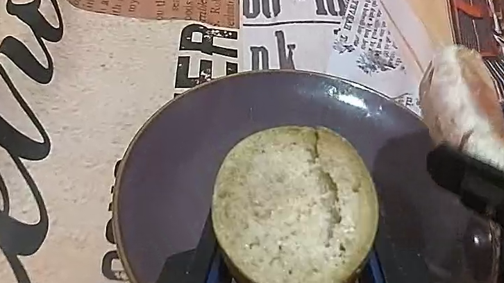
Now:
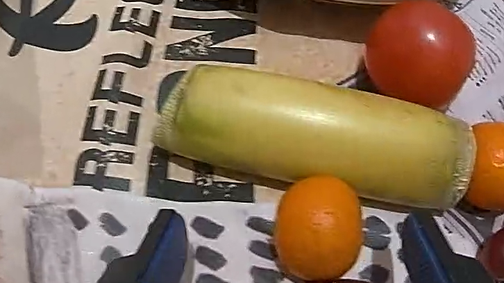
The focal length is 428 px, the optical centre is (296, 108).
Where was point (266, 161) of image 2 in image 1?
out of view
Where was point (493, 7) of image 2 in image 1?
out of view
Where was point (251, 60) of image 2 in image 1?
out of view
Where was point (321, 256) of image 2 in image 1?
out of view
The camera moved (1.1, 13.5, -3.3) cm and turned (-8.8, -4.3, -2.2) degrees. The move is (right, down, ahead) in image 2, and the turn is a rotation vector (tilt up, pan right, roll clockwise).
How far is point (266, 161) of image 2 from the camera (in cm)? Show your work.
In image 1: out of view, so can't triangulate
Depth by eye: about 14.2 cm
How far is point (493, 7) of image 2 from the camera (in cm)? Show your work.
In image 1: out of view, so can't triangulate
Depth by eye: about 23.9 cm
